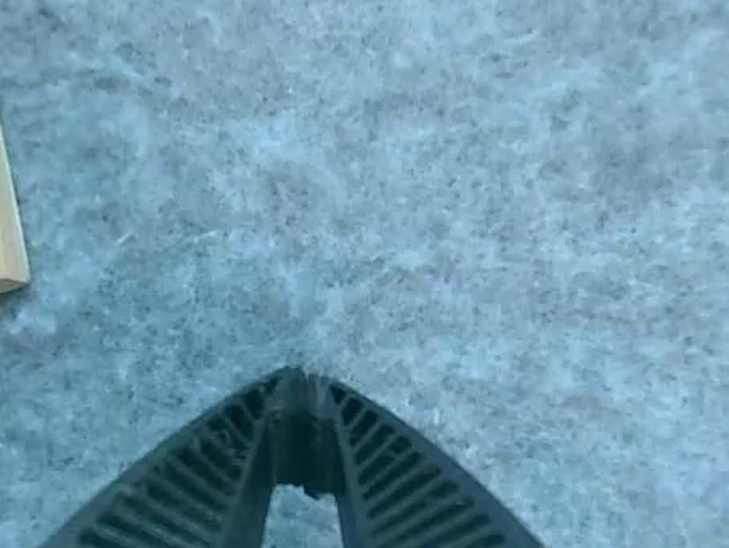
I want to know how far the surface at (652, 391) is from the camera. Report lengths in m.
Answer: 0.132
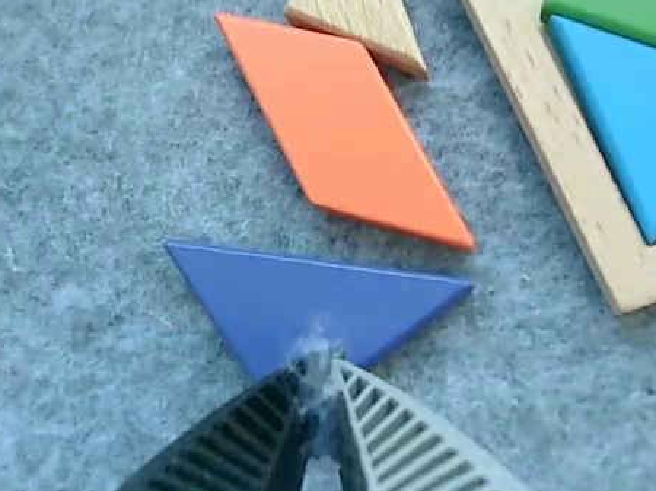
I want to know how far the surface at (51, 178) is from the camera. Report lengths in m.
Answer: 0.161
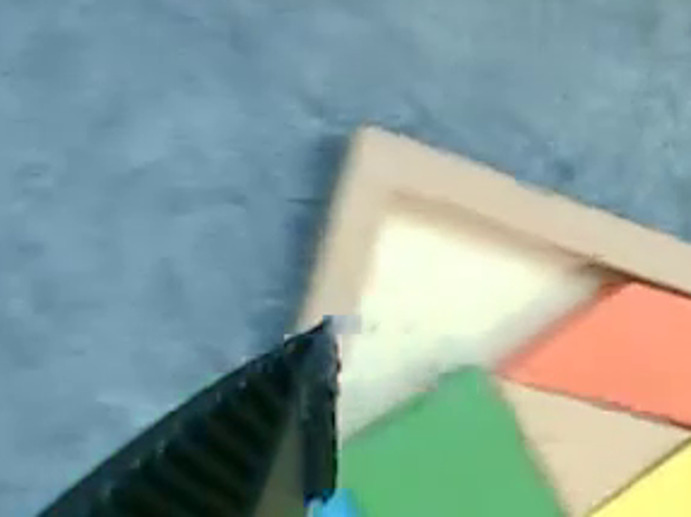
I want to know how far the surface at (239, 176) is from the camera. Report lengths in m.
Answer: 0.205
